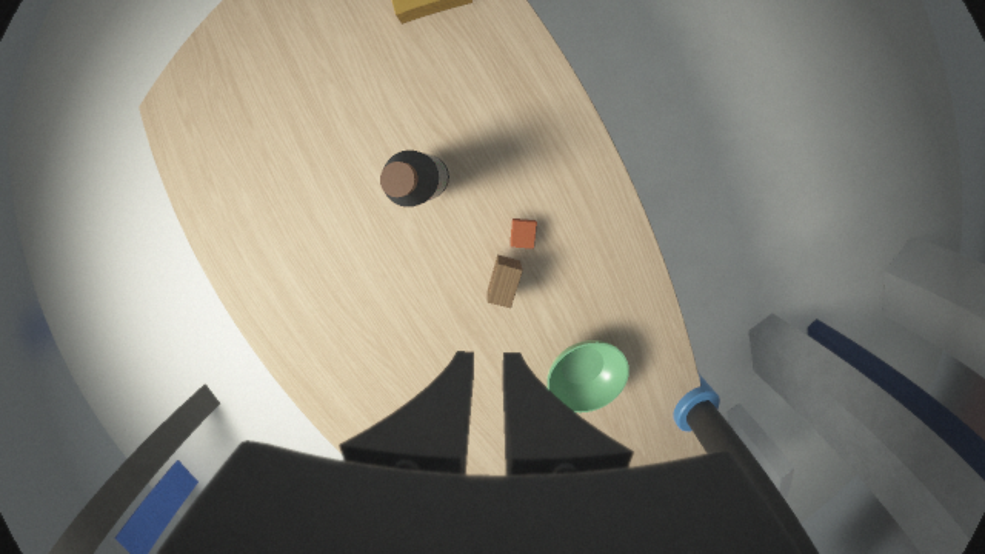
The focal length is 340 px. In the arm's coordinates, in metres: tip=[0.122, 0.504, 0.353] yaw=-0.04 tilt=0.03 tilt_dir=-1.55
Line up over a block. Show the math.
Block: pixel (524, 233)
Where the gripper would land: (491, 235)
Offset right in the picture ≈ 0.038 m
Offset up in the picture ≈ 0.007 m
Picture right, in the arm's axes = (cos(yaw), sin(yaw)) = (cos(-0.04), sin(-0.04)) = (0.999, -0.040)
Picture up, in the arm's axes = (-sin(yaw), cos(yaw)) = (0.040, 0.999)
Move = offset right × picture right + offset up × picture up = 0.038 × (0.999, -0.040) + 0.007 × (0.040, 0.999) = (0.038, 0.005) m
Goal = tip + move = (0.122, 0.504) + (0.038, 0.005) = (0.160, 0.509) m
Distance to move = √(0.038² + 0.005²) = 0.038 m
Lined up already (within 0.02 m)? 0.038 ≥ 0.02, so no
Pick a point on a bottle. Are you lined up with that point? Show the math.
Bottle: pixel (405, 177)
Where the gripper would land: (491, 235)
Offset right in the picture ≈ -0.072 m
Offset up in the picture ≈ 0.071 m
Picture right, in the arm's axes = (cos(yaw), sin(yaw)) = (cos(-0.04), sin(-0.04)) = (0.999, -0.040)
Picture up, in the arm's axes = (-sin(yaw), cos(yaw)) = (0.040, 0.999)
Move = offset right × picture right + offset up × picture up = -0.072 × (0.999, -0.040) + 0.071 × (0.040, 0.999) = (-0.069, 0.074) m
Goal = tip + move = (0.122, 0.504) + (-0.069, 0.074) = (0.053, 0.578) m
Distance to move = √((-0.069)² + 0.074²) = 0.101 m
Lined up (within 0.02 m)? 0.101 ≥ 0.02, so no
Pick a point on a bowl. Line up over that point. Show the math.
Bowl: pixel (588, 376)
Where the gripper would land: (491, 235)
Offset right in the picture ≈ 0.147 m
Offset up in the picture ≈ -0.199 m
Picture right, in the arm's axes = (cos(yaw), sin(yaw)) = (cos(-0.04), sin(-0.04)) = (0.999, -0.040)
Picture up, in the arm's axes = (-sin(yaw), cos(yaw)) = (0.040, 0.999)
Move = offset right × picture right + offset up × picture up = 0.147 × (0.999, -0.040) + (-0.199) × (0.040, 0.999) = (0.139, -0.205) m
Goal = tip + move = (0.122, 0.504) + (0.139, -0.205) = (0.261, 0.299) m
Distance to move = √(0.139² + (-0.205)²) = 0.248 m
Lined up already (within 0.02 m)? 0.248 ≥ 0.02, so no
